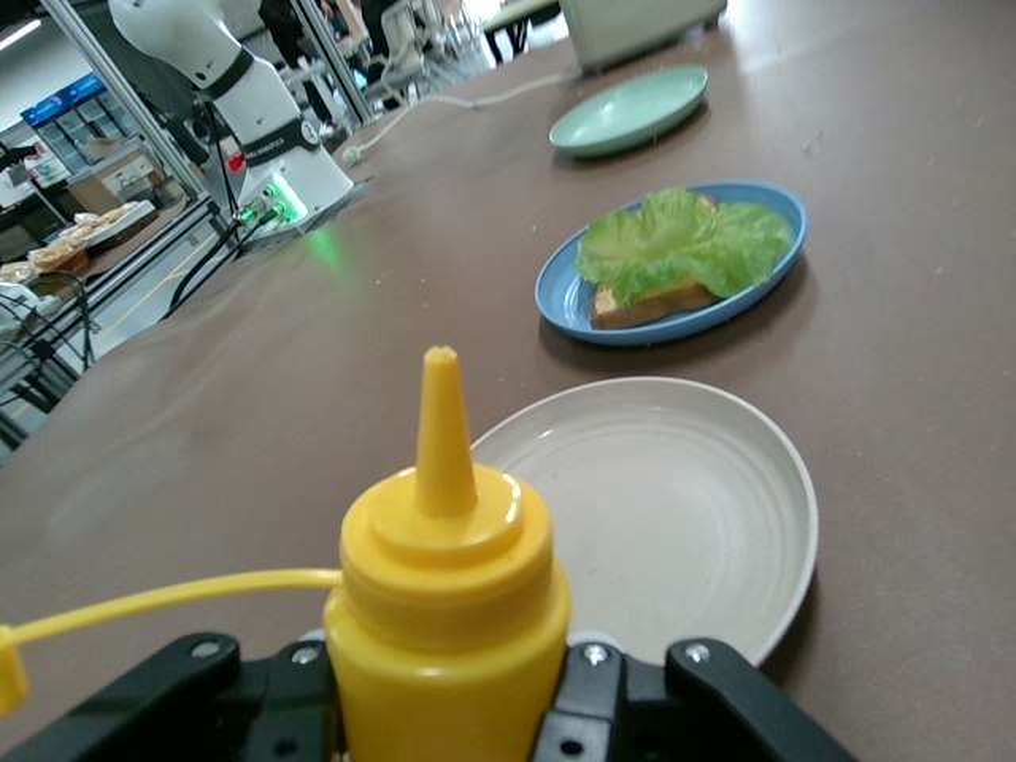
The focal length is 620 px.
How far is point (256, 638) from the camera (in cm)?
34.6
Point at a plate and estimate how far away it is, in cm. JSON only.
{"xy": [559, 297], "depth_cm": 47.7}
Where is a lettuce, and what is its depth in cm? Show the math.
Position in the image: (685, 237)
Edges: (577, 256), (793, 232)
Span in pixels = sqrt((793 - 577)^2 + (256 - 232)^2) = 217 px
Physical span: about 15.5 cm
Distance = focal length * physical span / span in pixels = 620 * 15.5 / 217 = 44.3 cm
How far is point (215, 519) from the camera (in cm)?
45.6
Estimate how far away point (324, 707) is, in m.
0.098
